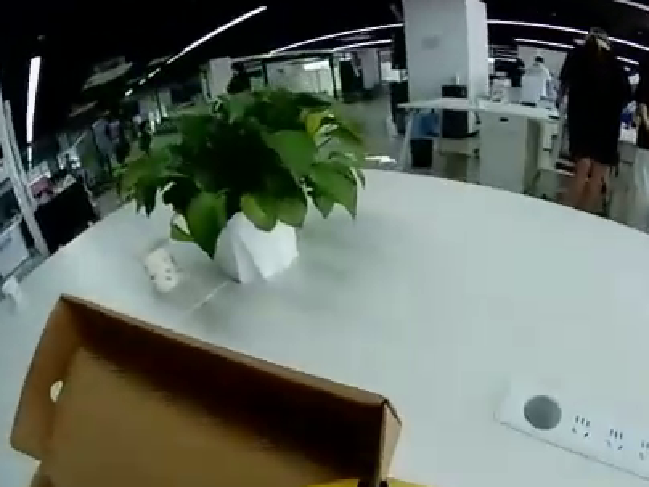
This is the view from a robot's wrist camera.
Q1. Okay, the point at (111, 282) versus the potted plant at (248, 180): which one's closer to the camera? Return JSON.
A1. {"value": "potted plant at (248, 180)"}

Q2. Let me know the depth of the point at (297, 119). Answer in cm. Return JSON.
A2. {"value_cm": 43.4}

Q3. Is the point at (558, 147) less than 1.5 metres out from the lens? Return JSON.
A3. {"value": false}

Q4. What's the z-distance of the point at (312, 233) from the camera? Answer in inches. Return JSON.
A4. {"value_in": 26.2}

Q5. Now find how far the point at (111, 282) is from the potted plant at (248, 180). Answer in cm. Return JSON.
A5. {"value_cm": 48.9}

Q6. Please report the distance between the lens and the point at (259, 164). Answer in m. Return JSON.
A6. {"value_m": 0.438}

